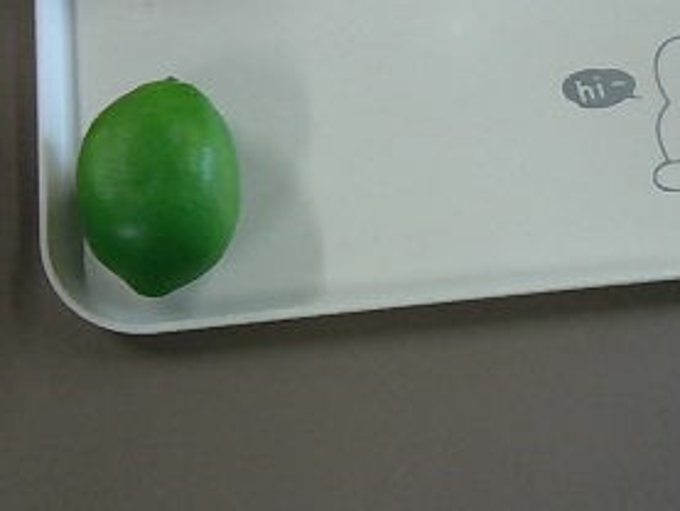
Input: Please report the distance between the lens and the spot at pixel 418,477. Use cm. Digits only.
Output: 38.7
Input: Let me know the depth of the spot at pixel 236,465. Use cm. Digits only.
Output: 38.9
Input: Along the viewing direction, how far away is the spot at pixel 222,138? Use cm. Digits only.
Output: 38.1
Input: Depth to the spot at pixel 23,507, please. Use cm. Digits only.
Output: 38.6
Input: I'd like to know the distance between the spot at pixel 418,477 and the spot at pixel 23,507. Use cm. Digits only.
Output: 12.8
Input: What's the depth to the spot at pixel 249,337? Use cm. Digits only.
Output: 40.0
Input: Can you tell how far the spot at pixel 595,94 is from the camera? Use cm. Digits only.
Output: 42.3
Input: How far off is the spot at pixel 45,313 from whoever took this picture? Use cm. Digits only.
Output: 40.3
